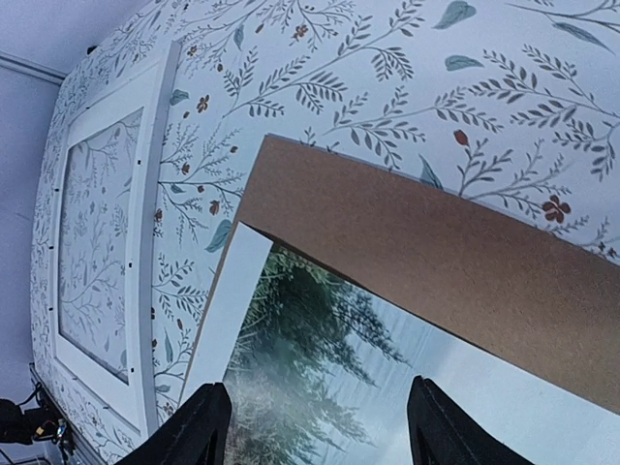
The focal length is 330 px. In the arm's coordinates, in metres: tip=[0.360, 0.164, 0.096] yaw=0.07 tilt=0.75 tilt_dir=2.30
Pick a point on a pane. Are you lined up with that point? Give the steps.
Pane: pixel (100, 164)
Spot straight below the gripper: (395, 344)
Offset right in the image ≈ -0.373 m
Offset up in the image ≈ 0.183 m
Image right, in the arm's axes = (cos(yaw), sin(yaw)) = (cos(0.07), sin(0.07)) = (0.998, 0.070)
Image up, in the arm's axes = (-sin(yaw), cos(yaw)) = (-0.070, 0.998)
Move = offset right × image right + offset up × image up = -0.373 × (0.998, 0.070) + 0.183 × (-0.070, 0.998) = (-0.385, 0.157) m
Goal = tip + move = (0.360, 0.164) + (-0.385, 0.157) = (-0.025, 0.321) m
Length of the move = √((-0.385)² + 0.157²) = 0.416 m
Lined up (within 0.02 m)? 0.416 ≥ 0.02, so no
